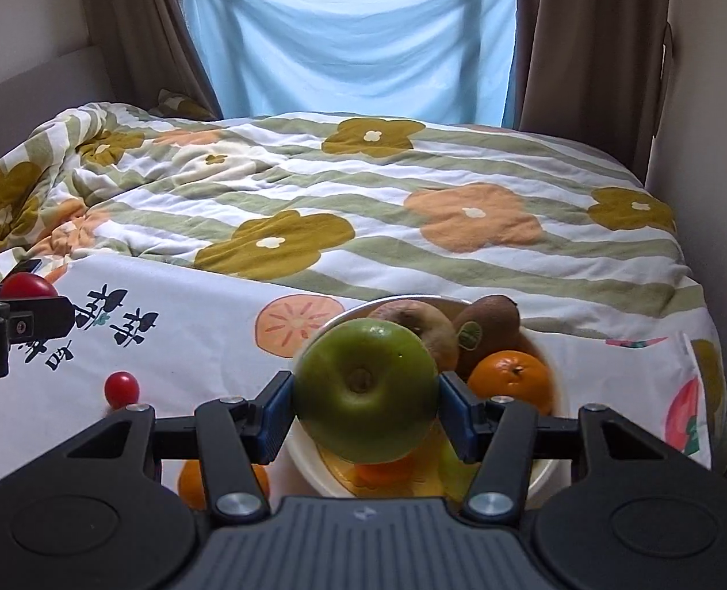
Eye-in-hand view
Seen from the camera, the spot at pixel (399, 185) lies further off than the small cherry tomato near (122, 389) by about 642 millimeters.
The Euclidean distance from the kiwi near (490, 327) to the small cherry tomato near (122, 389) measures 289 millimeters.
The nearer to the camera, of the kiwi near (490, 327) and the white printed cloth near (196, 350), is the kiwi.
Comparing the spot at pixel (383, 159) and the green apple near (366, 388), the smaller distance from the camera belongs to the green apple near (366, 388).
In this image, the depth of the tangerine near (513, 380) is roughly 259 millimeters.
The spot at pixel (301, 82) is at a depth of 1500 millimeters.
